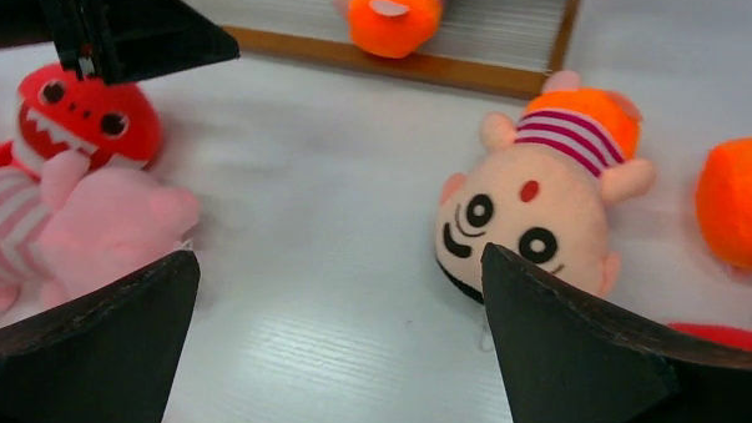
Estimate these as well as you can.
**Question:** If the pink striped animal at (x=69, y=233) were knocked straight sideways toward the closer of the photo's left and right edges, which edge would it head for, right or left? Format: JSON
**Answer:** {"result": "left"}

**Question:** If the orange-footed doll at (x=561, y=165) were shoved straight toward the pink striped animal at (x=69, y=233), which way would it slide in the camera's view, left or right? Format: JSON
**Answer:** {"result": "left"}

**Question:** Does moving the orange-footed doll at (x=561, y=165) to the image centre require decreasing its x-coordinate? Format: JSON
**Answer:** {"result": "yes"}

